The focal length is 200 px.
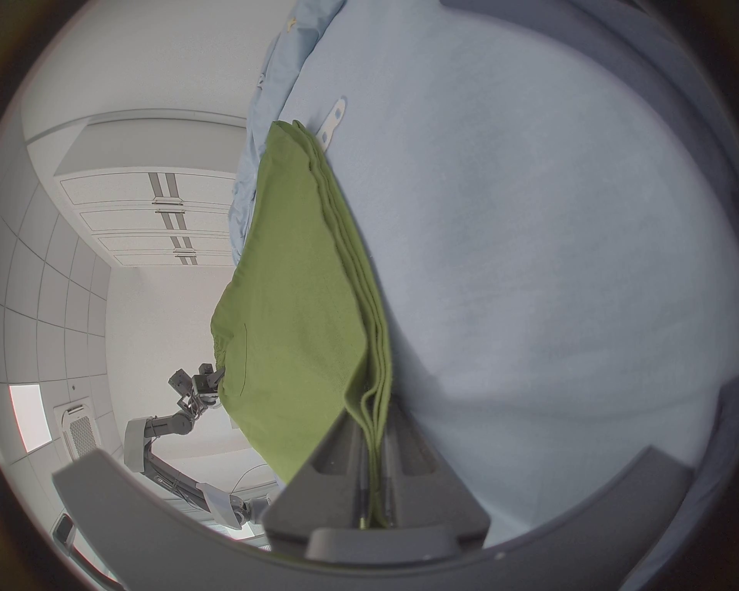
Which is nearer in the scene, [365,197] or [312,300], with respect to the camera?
[365,197]

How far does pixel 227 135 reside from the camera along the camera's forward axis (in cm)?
96.7

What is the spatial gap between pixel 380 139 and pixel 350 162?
0.026m

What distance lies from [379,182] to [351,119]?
2.18 inches

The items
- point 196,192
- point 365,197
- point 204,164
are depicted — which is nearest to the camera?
point 365,197

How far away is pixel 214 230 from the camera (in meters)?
1.459

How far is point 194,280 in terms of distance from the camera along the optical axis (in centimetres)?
212.4

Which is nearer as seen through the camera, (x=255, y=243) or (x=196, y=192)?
(x=255, y=243)

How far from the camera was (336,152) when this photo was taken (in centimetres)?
10.0

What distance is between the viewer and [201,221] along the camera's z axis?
128.8 centimetres

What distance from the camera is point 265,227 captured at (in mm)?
181

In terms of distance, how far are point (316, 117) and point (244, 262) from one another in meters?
0.199

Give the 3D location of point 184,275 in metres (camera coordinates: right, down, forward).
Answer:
(-2.402, -0.268, 2.019)

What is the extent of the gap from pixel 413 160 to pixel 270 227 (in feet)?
0.516

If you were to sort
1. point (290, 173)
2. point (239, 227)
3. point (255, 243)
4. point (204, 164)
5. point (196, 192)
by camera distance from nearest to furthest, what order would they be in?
point (290, 173) → point (255, 243) → point (239, 227) → point (204, 164) → point (196, 192)

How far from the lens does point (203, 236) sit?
58.34 inches

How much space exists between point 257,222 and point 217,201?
150.0 centimetres

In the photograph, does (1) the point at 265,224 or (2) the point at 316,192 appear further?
(1) the point at 265,224

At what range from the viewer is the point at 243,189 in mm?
553

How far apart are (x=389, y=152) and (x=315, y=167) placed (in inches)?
2.42

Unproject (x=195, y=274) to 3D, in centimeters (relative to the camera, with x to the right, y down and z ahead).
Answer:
(-228.0, -28.6, 211.9)

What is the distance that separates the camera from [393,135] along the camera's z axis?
62 millimetres

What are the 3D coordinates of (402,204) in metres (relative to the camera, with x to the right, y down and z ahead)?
(0.012, -0.031, 0.065)
